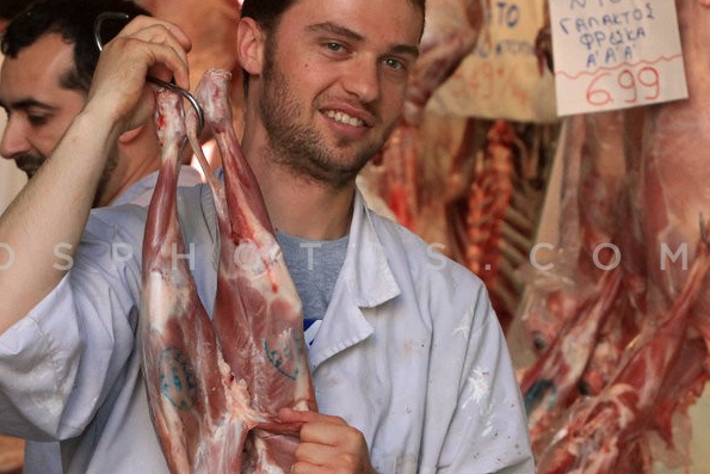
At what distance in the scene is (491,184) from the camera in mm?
5004

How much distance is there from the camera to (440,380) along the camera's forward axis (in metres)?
2.37

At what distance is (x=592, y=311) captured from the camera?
155 inches

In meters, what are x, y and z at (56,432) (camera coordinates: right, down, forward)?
(-0.41, 0.27, 2.20)

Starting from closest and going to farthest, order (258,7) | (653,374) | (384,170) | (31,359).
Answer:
(31,359), (258,7), (653,374), (384,170)

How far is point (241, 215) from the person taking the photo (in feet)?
7.38

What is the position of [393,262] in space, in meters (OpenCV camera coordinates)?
(0.06, 0.04, 2.45)

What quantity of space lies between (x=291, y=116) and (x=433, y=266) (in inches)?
12.9

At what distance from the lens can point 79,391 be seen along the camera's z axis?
2.22 m

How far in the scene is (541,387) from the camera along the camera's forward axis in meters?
3.91

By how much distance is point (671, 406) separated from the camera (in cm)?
380

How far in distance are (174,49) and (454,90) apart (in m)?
2.66

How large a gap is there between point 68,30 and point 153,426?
42.5 inches

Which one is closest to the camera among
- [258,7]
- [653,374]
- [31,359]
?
[31,359]

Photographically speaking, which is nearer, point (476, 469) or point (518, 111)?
point (476, 469)

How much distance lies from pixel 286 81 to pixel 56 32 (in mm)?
829

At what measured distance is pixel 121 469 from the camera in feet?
7.45

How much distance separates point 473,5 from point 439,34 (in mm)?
149

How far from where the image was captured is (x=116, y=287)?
2.32 m

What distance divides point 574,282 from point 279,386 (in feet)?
6.23

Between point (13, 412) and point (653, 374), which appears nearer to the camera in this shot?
point (13, 412)

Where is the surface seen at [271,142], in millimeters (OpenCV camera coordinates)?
(-127, -143, 2450)

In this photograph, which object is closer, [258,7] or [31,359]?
[31,359]
